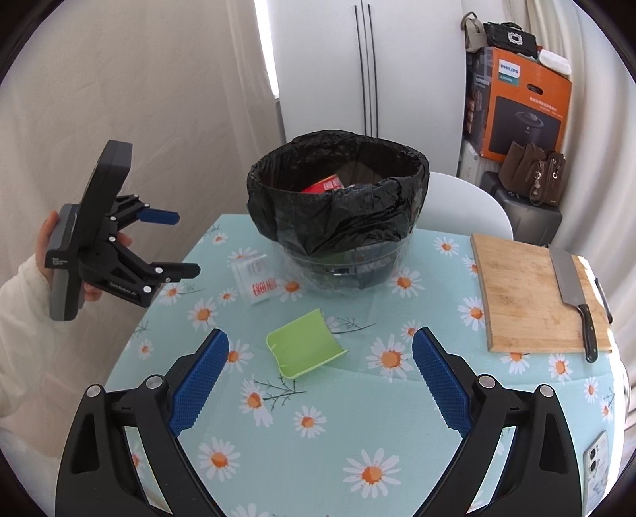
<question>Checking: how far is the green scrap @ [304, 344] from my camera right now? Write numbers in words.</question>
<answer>thirty-one centimetres</answer>
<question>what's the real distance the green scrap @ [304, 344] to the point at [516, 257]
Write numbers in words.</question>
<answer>forty-three centimetres</answer>
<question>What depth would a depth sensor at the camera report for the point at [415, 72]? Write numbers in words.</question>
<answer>eighty-four centimetres</answer>
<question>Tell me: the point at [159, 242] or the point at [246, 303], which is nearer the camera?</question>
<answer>the point at [246, 303]</answer>
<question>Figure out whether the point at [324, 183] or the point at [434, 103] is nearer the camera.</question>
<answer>the point at [324, 183]</answer>
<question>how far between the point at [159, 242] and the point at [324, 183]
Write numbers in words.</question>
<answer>fifty-three centimetres</answer>
